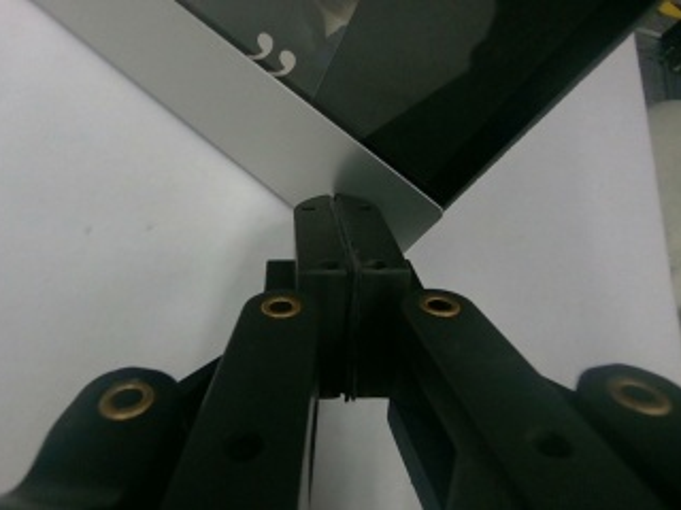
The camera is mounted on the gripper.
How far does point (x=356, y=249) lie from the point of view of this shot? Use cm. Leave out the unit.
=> 8.0
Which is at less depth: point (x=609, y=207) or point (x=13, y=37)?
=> point (x=13, y=37)
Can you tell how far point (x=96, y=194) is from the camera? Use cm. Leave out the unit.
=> 10.4
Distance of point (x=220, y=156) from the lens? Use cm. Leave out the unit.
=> 11.5
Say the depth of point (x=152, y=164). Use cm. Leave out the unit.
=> 11.0
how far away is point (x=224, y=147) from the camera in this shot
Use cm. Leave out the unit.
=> 11.3
